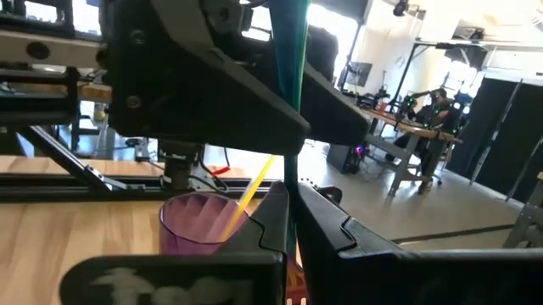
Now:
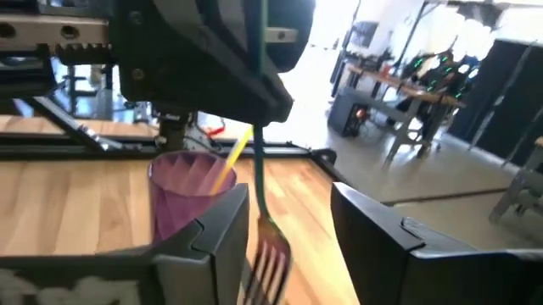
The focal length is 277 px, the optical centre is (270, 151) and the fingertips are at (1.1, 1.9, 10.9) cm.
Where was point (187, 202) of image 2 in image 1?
[198, 247]
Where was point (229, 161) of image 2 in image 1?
[242, 201]
